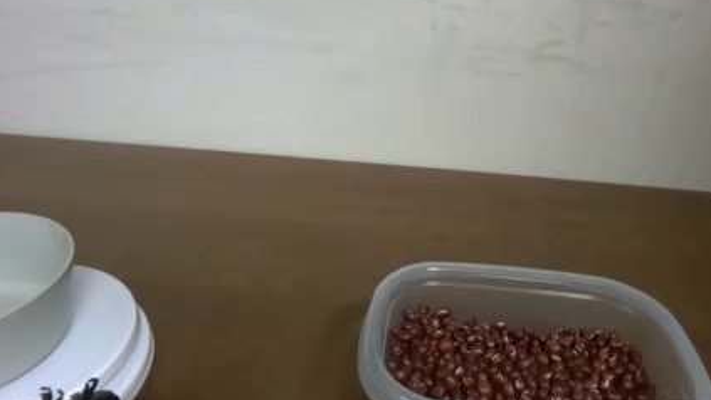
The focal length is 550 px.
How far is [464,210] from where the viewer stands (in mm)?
536

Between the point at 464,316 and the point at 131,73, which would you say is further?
the point at 131,73

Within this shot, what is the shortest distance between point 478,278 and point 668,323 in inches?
3.99

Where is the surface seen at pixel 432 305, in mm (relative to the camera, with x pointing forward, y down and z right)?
(311, 61, 45)

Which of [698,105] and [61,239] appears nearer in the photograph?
[61,239]

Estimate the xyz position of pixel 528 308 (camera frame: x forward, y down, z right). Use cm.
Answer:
(30.7, 6.3, 10.0)

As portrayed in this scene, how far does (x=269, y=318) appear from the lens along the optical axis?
1.255 feet

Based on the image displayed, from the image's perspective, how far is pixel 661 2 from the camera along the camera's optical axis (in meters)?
0.516

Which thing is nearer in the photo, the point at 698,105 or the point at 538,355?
the point at 538,355

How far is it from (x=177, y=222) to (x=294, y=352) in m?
0.207

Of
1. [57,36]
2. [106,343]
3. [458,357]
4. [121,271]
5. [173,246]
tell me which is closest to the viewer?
[458,357]

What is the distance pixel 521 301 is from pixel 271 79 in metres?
0.402

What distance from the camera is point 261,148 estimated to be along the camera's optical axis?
25.47 inches

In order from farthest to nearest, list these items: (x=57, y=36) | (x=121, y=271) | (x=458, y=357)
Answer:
(x=57, y=36)
(x=121, y=271)
(x=458, y=357)

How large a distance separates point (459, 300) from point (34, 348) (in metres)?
0.222

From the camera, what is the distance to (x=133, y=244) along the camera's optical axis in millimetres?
466

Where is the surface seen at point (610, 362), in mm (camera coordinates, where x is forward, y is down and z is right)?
(281, 87, 138)

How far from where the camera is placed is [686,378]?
0.781 feet

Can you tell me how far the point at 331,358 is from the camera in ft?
1.143

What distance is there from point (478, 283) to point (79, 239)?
343 millimetres

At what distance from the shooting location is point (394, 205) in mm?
540

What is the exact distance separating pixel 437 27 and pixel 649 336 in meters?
0.383

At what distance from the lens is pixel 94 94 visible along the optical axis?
0.647m
